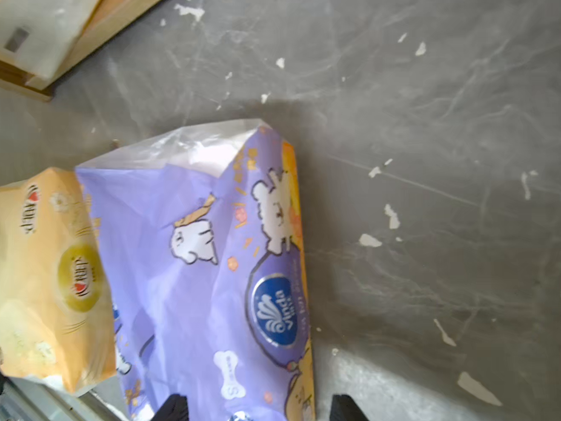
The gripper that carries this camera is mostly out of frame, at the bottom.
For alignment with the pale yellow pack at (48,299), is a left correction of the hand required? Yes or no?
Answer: yes
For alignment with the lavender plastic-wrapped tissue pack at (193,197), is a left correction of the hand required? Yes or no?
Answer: yes
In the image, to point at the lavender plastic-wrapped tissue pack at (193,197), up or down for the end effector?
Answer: up
